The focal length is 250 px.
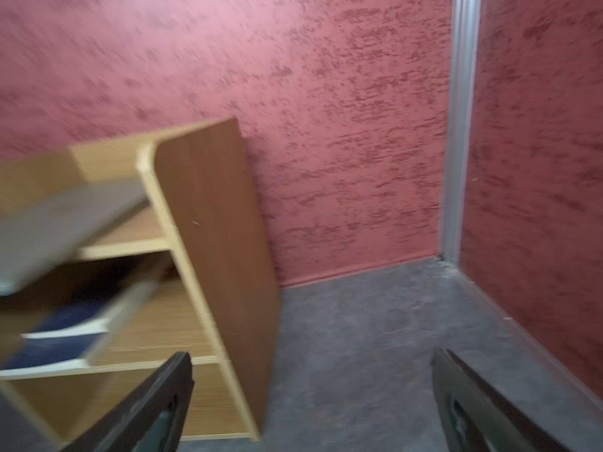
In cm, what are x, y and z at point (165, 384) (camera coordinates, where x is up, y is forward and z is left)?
(-4.6, 8.1, 4.2)

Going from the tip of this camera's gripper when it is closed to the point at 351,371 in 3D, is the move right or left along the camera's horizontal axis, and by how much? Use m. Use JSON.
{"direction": "right", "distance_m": 0.084}

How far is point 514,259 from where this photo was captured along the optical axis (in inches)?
19.18

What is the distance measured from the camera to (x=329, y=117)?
53.1 centimetres

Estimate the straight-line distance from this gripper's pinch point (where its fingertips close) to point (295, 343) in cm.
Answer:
44.4

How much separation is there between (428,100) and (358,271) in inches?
16.58

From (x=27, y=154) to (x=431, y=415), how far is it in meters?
0.832

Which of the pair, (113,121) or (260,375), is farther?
(113,121)

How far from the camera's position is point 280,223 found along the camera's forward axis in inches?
24.44

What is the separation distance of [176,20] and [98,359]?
501mm

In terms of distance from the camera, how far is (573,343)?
39.9 cm

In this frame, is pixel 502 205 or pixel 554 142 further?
pixel 502 205

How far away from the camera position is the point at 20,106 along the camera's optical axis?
47.5 cm

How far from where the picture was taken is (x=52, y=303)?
395 mm

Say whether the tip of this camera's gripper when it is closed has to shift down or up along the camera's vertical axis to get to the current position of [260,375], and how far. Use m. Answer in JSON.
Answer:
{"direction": "down", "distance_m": 0.171}

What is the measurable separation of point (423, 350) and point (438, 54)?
541 mm

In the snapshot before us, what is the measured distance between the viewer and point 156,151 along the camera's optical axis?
0.209 metres

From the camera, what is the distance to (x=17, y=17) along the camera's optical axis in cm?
42.2

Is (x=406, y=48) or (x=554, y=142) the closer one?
(x=554, y=142)

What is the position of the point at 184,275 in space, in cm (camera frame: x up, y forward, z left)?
(-4.4, 24.8, 11.2)

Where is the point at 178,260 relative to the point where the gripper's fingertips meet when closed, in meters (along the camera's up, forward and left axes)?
(0.020, 0.143, 0.117)

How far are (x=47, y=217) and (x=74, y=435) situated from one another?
12.62 inches

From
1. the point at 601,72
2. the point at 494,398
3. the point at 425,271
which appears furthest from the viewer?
the point at 425,271

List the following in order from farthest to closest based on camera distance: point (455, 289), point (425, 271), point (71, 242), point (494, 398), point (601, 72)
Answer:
1. point (425, 271)
2. point (455, 289)
3. point (601, 72)
4. point (71, 242)
5. point (494, 398)

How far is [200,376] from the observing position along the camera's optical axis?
45.7cm

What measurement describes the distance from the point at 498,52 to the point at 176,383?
2.054ft

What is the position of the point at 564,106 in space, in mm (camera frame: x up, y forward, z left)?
(161, 351, -381)
